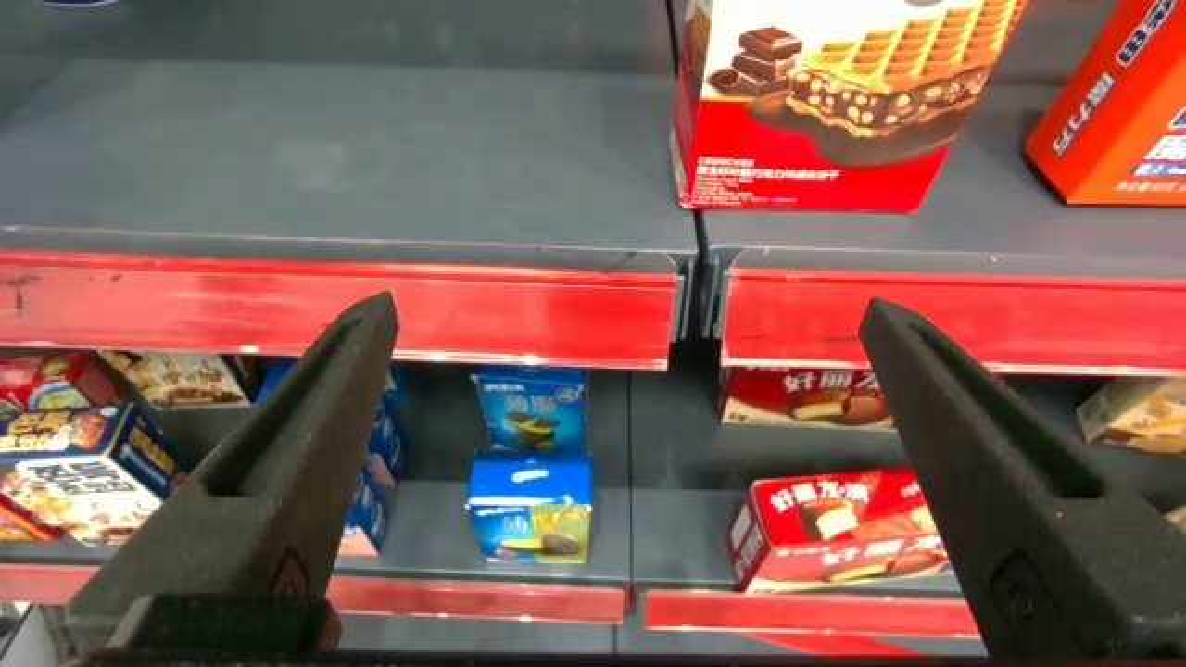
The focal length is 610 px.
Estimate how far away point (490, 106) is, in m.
0.30
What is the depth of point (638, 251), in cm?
23.4
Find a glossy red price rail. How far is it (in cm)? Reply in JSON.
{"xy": [84, 299], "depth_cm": 24.0}
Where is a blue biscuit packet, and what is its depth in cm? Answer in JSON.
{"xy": [532, 397], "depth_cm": 55.7}
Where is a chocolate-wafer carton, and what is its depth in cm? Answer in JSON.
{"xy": [829, 86], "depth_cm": 20.8}
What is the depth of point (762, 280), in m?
0.23
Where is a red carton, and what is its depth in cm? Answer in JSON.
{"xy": [829, 528], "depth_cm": 47.4}
